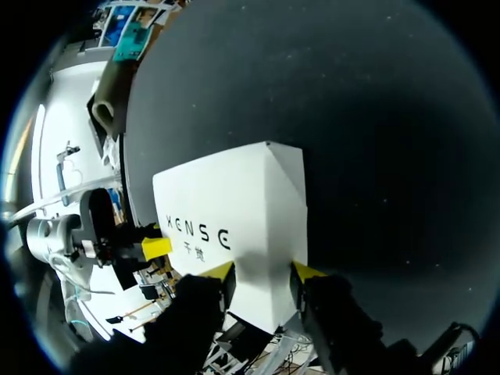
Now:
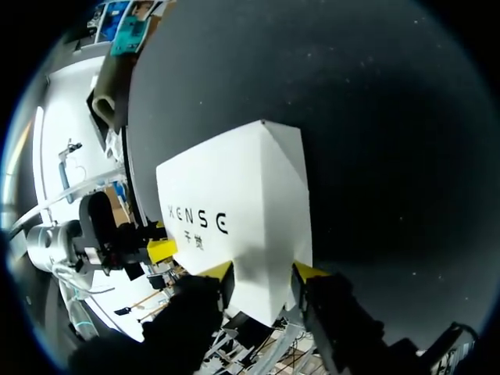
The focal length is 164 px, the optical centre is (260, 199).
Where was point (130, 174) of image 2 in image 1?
[125, 182]
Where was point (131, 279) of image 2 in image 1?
[124, 288]
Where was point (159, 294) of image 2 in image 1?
[152, 305]
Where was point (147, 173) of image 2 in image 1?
[143, 182]
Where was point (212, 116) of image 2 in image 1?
[205, 123]
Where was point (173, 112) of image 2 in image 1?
[170, 120]
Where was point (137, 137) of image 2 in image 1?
[135, 145]
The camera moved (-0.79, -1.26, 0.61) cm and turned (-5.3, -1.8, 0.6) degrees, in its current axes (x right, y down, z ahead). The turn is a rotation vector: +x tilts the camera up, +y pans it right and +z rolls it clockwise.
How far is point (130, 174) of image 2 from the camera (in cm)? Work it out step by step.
In image 1: (125, 182)
Lens distortion: too large to triangulate
Estimated depth ≈ 95.1 cm
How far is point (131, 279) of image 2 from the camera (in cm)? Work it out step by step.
In image 1: (124, 288)
Lens distortion: too large to triangulate
Estimated depth ≈ 194.6 cm
